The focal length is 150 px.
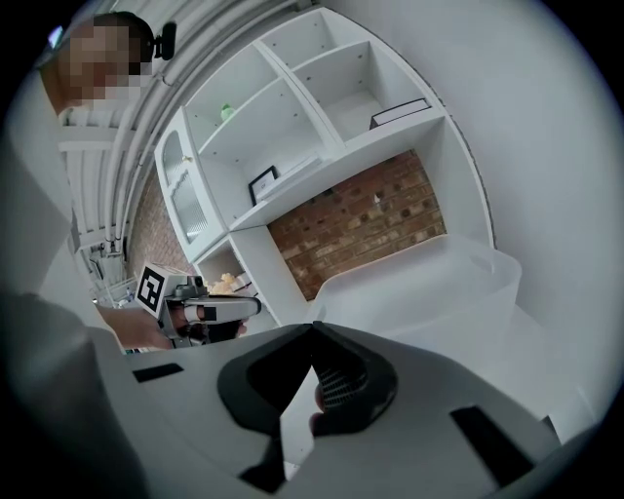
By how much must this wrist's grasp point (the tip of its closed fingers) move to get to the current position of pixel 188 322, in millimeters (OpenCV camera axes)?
(-172, 48, 56)

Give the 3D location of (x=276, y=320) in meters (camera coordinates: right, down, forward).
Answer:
(-0.131, 0.242, 0.485)

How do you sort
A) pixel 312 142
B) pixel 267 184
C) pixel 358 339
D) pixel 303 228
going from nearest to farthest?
pixel 358 339
pixel 312 142
pixel 267 184
pixel 303 228

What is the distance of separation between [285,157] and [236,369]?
0.69m

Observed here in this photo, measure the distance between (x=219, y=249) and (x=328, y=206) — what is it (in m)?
0.48

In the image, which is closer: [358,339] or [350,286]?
[358,339]

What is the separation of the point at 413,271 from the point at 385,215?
0.30m

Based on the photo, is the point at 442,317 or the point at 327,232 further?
the point at 327,232

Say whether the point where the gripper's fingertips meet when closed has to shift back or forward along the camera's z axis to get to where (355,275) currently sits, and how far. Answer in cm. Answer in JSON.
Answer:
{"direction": "forward", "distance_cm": 30.5}

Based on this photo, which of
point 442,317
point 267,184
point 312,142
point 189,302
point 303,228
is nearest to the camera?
point 189,302

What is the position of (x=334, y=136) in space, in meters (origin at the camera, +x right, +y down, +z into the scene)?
(0.050, -0.269, 0.293)

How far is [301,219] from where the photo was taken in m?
0.68

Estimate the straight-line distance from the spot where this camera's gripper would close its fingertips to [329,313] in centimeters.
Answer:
28.5

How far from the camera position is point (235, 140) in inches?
17.29

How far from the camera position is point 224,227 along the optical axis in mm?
425

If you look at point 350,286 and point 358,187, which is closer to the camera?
point 350,286

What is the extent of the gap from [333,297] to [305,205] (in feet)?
1.43

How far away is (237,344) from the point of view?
65mm

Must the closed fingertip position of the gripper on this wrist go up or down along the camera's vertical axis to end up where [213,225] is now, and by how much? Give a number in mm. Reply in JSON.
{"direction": "up", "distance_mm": 138}

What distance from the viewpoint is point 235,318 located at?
177 mm

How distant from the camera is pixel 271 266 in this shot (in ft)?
1.89

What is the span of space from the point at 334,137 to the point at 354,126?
1.002 feet

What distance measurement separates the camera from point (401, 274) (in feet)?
1.25

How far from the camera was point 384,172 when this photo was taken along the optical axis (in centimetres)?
53.5

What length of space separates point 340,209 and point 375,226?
0.17 metres

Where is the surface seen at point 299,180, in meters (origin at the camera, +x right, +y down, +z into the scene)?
(-0.034, -0.175, 0.342)

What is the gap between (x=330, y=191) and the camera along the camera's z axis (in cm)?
61.5
